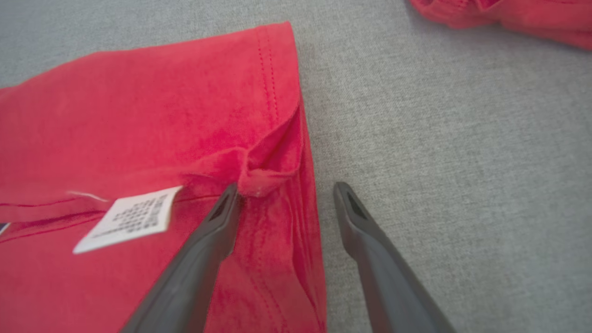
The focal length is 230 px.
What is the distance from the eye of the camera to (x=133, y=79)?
128 millimetres

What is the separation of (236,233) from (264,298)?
30 millimetres

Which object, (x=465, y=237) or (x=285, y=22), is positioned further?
(x=285, y=22)

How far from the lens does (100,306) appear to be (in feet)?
0.331

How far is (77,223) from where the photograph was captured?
11.2cm

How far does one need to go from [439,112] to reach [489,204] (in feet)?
0.156

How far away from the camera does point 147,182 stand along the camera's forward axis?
0.111 m

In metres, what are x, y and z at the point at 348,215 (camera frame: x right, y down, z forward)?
(0.020, 0.018, 0.084)

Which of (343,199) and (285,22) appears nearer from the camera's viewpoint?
(343,199)

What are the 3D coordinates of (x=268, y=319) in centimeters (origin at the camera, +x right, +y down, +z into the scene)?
(-1.2, 6.5, 9.2)

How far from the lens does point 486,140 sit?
0.345 ft

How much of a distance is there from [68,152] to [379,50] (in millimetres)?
178

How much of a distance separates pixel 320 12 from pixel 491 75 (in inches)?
3.90

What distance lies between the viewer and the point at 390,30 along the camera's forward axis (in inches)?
5.18

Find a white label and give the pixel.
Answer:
[125,216]

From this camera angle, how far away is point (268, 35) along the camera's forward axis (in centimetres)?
13.0

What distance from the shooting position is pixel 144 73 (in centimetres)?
12.8

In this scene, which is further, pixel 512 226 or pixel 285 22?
pixel 285 22
